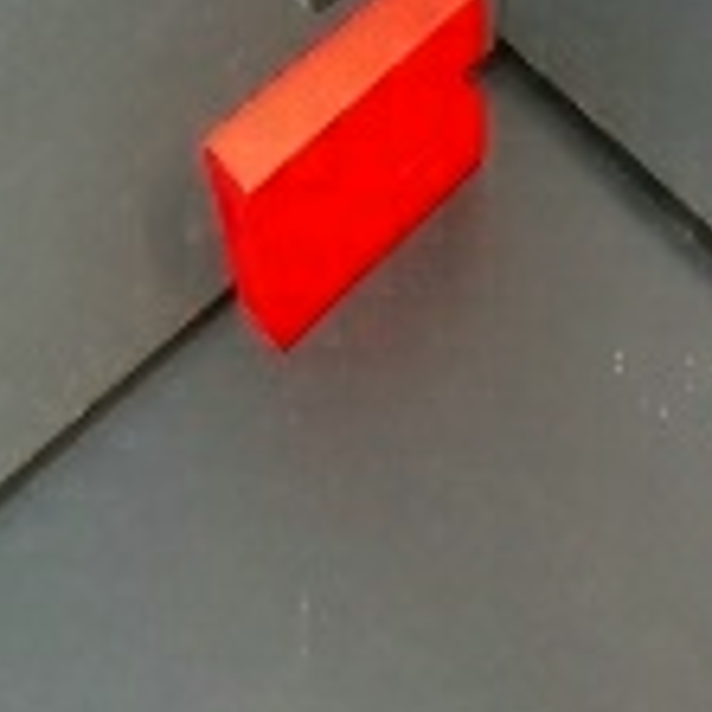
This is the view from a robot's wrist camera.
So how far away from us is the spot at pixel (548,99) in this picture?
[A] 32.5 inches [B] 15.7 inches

[B] 15.7 inches

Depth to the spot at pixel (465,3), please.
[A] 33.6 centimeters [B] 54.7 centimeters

[A] 33.6 centimeters

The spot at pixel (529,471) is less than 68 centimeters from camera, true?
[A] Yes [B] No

[A] Yes

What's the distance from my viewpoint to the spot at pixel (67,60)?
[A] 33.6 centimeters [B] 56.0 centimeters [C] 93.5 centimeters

[A] 33.6 centimeters

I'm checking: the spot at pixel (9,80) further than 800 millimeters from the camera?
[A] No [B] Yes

[A] No

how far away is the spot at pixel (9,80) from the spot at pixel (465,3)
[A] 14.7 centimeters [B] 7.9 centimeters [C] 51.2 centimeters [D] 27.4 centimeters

[A] 14.7 centimeters

